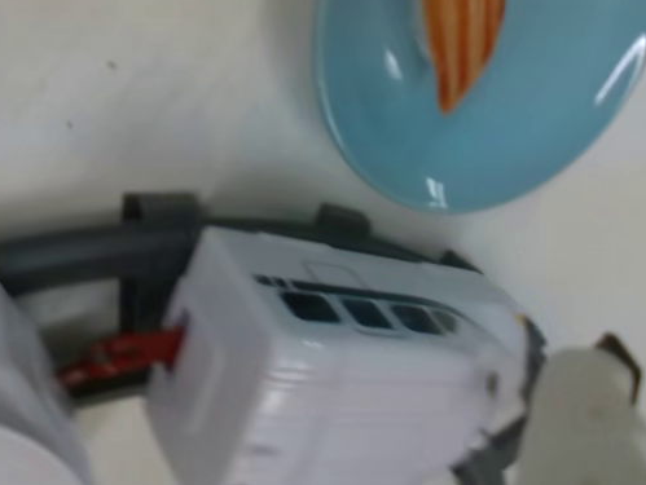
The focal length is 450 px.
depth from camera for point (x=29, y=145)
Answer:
10.3 centimetres
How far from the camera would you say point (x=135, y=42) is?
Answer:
10.1 centimetres
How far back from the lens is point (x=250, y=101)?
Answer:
11.2 centimetres
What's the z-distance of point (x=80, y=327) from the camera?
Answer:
11.6 centimetres
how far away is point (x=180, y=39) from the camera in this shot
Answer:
10.3 centimetres
